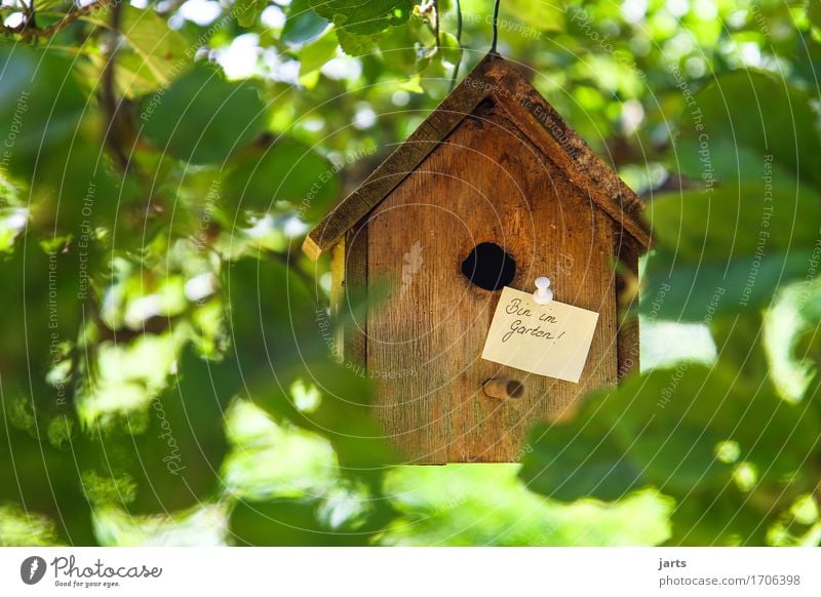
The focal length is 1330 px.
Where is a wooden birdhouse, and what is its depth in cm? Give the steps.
Location: (464, 264)
Edge pixels: (452, 461), (519, 73)
Span in the image = √((519 - 452)² + (461 - 73)²) = 394 px
True span ≈ 23.5 cm
Distance from the camera = focal length × true span / span in the image = 1330 × 23.5 / 394 = 79.3 cm
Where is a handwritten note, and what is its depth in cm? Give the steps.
Location: (540, 335)
Edge pixels: (491, 325), (589, 346)
Span in the image = √((589 - 491)² + (346 - 325)²) = 100 px
True span ≈ 6.1 cm
Distance from the camera = focal length × true span / span in the image = 1330 × 6.1 / 100 = 81.1 cm
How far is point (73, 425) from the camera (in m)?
0.818
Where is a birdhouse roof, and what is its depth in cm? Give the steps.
Location: (528, 121)
Edge pixels: (306, 238), (586, 146)
Span in the image = √((586 - 306)² + (238 - 146)²) = 295 px
True span ≈ 17.3 cm
Distance from the camera = focal length × true span / span in the image = 1330 × 17.3 / 295 = 78.0 cm
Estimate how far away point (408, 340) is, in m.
0.788
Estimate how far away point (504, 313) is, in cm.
80.1
